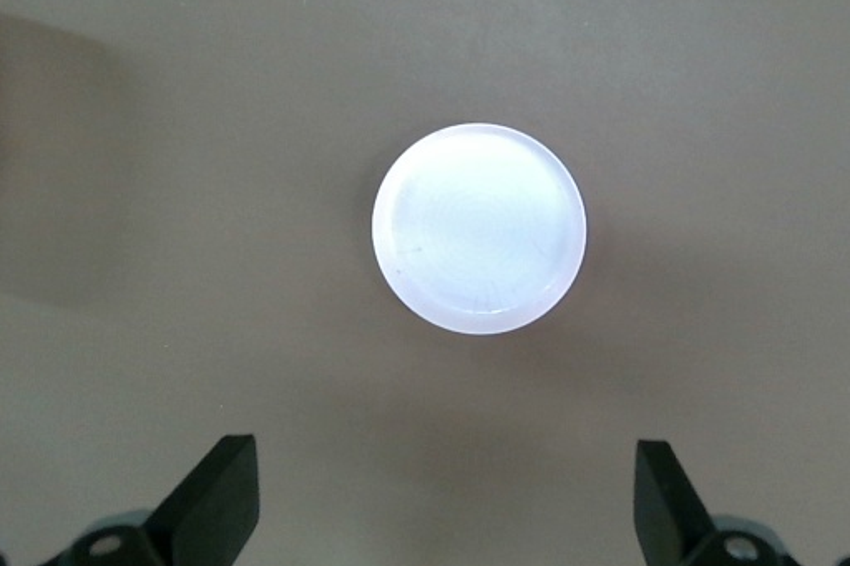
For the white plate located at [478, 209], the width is 0.184 m.
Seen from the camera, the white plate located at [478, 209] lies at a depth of 0.561 m.
